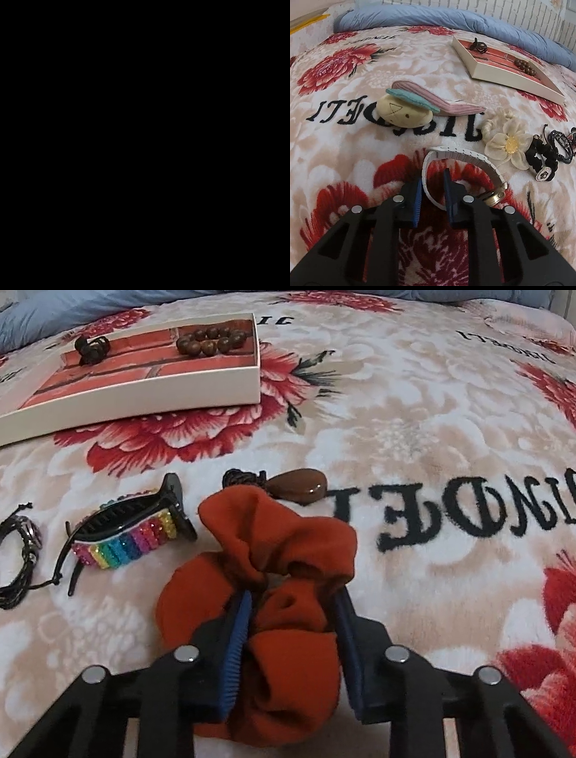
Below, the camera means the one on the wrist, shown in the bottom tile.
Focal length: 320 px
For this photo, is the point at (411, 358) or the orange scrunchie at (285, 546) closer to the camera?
the orange scrunchie at (285, 546)

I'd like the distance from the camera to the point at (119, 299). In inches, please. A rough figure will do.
24 inches

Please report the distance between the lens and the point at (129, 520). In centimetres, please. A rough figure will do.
15 centimetres

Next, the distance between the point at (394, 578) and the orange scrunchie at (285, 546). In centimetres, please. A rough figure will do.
7 centimetres

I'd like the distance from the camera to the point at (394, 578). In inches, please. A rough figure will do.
6 inches

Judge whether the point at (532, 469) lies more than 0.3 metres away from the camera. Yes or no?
no

